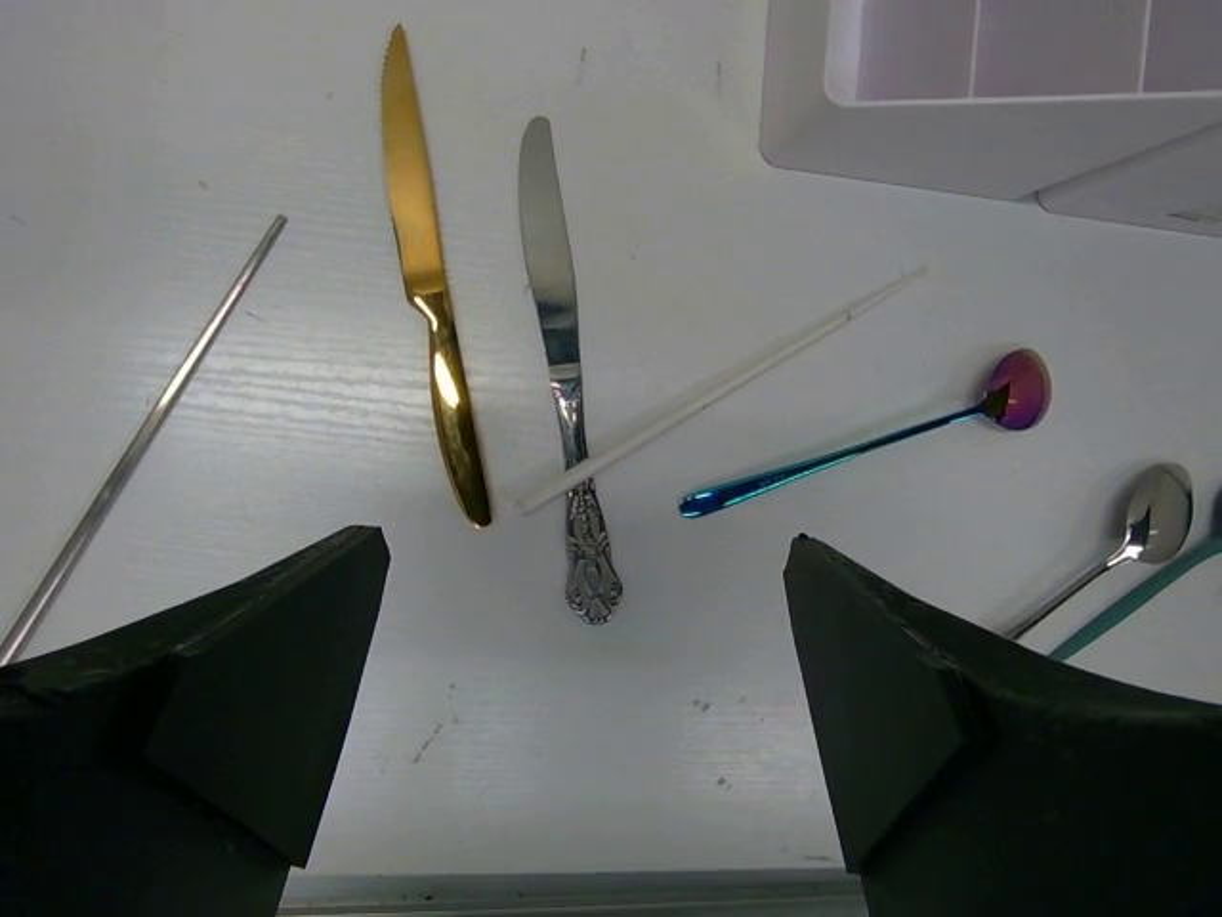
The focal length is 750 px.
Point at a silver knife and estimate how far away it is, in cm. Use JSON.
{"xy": [596, 591], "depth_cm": 34.6}
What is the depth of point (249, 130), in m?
0.311
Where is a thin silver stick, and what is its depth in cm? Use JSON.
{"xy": [35, 610], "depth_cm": 30.6}
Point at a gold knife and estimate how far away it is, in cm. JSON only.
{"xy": [409, 180], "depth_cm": 32.2}
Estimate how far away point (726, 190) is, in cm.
35.0
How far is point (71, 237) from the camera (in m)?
0.301
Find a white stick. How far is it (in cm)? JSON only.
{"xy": [778, 352], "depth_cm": 35.8}
